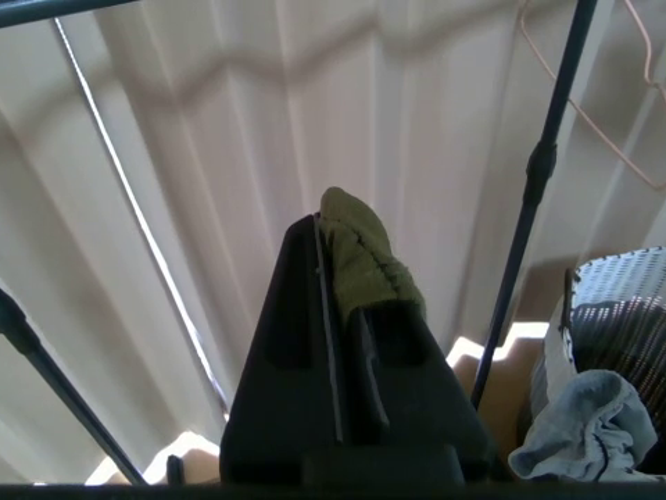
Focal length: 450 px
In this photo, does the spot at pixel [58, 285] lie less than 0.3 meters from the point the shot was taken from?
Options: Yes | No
No

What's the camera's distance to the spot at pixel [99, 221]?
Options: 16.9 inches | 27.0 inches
27.0 inches

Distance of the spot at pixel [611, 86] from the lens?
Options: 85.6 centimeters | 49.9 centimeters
85.6 centimeters

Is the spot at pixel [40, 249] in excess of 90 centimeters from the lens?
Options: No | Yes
No

